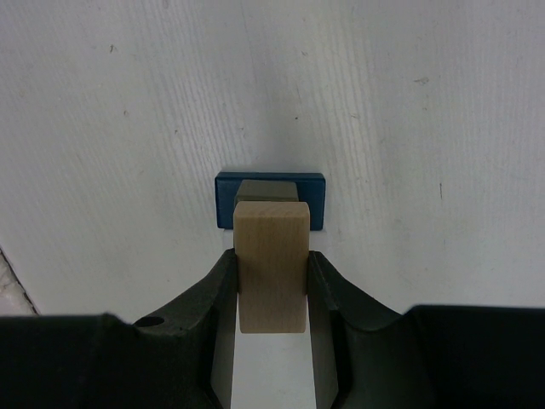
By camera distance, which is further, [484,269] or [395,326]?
[484,269]

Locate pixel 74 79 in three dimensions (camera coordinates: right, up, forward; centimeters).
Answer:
(-10.6, 6.8, 17.2)

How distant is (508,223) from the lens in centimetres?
19.6

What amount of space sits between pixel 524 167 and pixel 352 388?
0.182 metres

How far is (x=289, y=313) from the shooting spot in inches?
5.74

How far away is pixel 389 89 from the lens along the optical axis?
17.2cm

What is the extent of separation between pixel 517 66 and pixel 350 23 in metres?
0.088

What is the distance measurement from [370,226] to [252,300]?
9.1 centimetres

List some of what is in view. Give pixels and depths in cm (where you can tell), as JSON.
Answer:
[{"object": "dark blue flat block", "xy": [312, 199]}, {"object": "tan wooden block", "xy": [271, 265], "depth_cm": 13.8}]

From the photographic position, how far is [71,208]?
196 millimetres

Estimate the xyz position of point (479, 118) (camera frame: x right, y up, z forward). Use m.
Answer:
(0.107, 0.049, 0.176)

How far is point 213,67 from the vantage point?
0.169 meters

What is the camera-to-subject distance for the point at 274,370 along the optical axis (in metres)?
0.237

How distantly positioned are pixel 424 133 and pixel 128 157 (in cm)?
16.3

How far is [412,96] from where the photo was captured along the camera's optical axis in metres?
0.173

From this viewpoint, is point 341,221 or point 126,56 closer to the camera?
point 126,56

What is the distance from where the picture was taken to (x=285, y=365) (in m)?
0.236
